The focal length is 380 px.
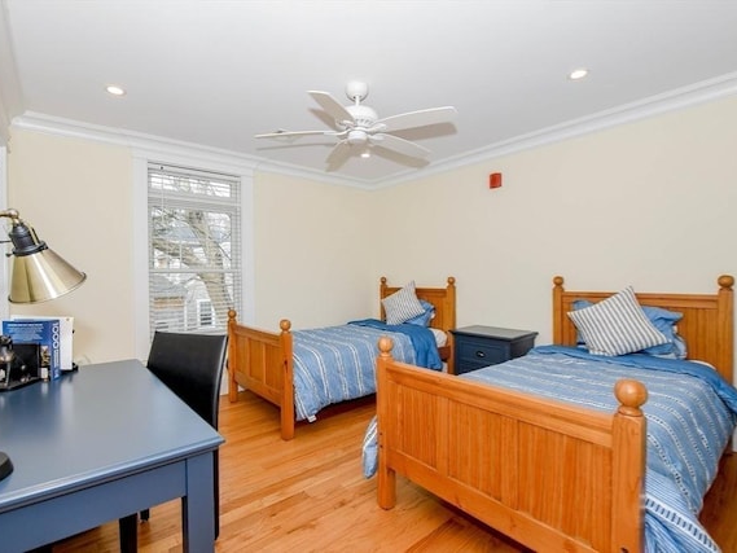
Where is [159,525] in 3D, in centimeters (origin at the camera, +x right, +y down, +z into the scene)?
(-102, 121, 182)

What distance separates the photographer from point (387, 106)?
2.67 m

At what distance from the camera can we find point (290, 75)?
2264 millimetres

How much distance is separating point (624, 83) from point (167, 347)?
3120mm

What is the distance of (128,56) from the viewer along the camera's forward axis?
204 cm

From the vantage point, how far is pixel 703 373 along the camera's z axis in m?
2.23

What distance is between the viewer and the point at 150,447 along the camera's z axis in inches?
36.7

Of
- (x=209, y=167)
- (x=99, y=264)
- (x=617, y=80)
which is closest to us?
(x=617, y=80)

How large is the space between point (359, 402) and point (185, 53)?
9.77 feet

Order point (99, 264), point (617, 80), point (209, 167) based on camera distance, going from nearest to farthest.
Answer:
point (617, 80)
point (99, 264)
point (209, 167)

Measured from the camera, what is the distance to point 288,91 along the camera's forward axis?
8.04ft

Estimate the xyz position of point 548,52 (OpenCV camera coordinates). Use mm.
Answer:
(973, -1215, 2106)

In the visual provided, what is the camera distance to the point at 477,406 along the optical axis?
1.56 m

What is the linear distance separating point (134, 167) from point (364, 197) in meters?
2.61

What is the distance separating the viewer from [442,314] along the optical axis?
410 cm

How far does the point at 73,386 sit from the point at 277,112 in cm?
214

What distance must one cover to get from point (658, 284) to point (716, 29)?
5.12ft

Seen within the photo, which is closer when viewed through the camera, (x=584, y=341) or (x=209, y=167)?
(x=584, y=341)

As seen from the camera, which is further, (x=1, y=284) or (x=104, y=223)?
(x=104, y=223)

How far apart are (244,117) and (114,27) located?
107 cm

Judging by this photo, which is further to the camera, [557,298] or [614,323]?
[557,298]

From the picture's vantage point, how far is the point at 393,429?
6.33 ft

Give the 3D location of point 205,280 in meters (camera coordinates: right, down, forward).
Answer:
(-1.61, 0.04, 3.69)
